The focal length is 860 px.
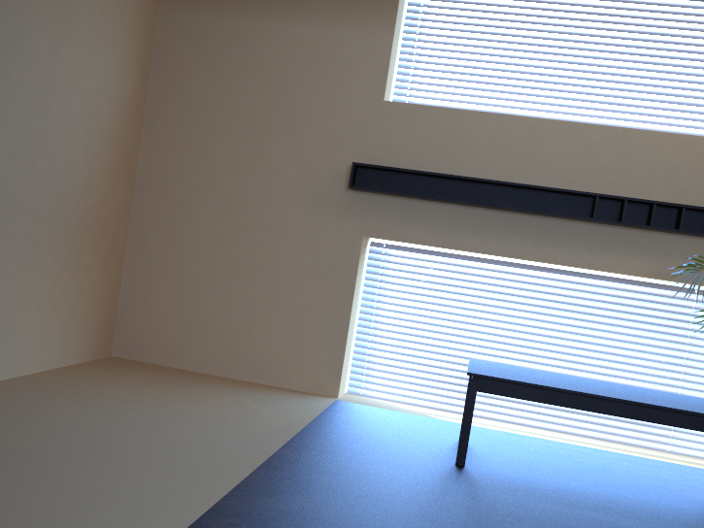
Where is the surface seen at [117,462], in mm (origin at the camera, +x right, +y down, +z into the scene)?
(-1199, 1014, 4300)

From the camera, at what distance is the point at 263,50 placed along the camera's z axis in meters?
7.43

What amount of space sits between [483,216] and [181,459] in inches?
140

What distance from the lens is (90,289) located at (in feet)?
23.0

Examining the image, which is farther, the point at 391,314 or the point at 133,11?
the point at 391,314

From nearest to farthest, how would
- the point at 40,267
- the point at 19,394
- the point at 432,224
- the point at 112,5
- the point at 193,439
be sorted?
the point at 193,439
the point at 19,394
the point at 40,267
the point at 112,5
the point at 432,224

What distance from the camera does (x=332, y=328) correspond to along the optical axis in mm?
7309

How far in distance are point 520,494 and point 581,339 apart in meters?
2.62

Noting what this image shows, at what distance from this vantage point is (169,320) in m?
7.53

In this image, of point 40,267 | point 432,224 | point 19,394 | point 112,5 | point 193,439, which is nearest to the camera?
point 193,439

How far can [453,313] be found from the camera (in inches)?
295

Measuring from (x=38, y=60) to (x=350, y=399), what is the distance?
144 inches

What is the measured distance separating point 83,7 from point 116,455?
3479mm

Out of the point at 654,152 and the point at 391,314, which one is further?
the point at 391,314

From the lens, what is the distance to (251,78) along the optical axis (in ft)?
24.4

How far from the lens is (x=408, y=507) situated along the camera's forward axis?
4.37 meters

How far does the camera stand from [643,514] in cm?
501

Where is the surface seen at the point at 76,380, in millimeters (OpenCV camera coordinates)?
(-2036, 863, 6221)

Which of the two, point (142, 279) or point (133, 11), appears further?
point (142, 279)

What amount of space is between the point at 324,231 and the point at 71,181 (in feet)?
6.99

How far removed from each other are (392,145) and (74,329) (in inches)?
119

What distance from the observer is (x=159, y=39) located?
7.57 metres

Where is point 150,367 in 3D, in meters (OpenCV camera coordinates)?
(-1.75, 0.89, 7.33)
